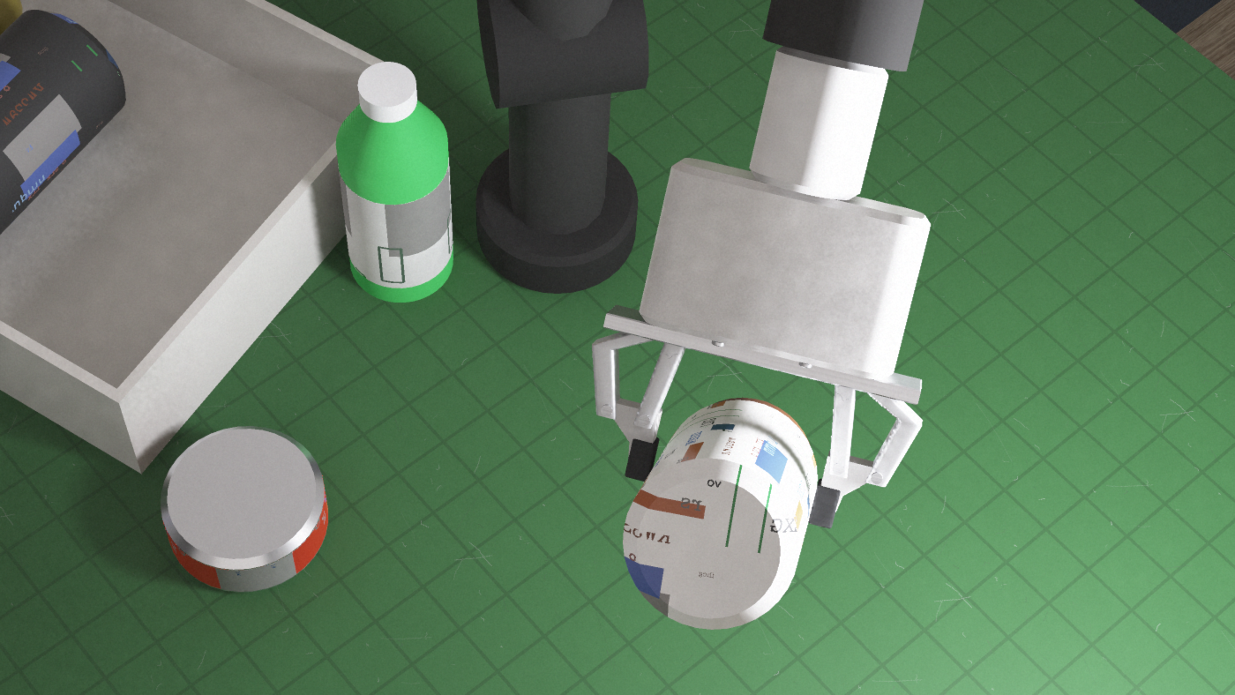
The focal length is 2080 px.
- Tell me how far into the scene the jar at 722,515 sits, measured from the camera. Measure in inches.
- Maybe 29.4 inches.
- Pixel 114,364 or pixel 749,323, which one's closer?
- Pixel 749,323.
- What's the depth to pixel 708,520? Measure in inches.
- Its depth is about 29.4 inches.
- Given pixel 9,98 and pixel 641,568, return the one closer to the camera.
- Pixel 641,568 is nearer.
